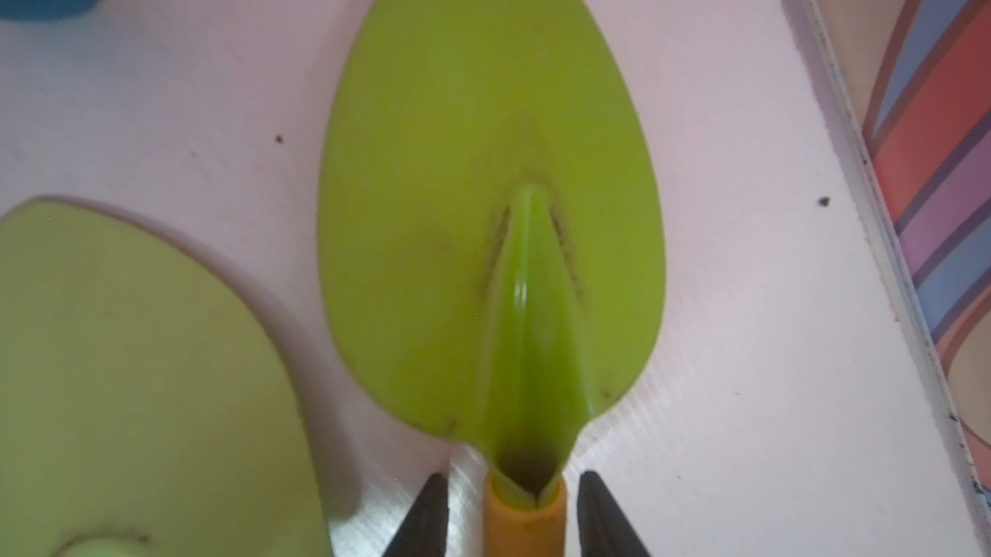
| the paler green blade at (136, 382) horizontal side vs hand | left |
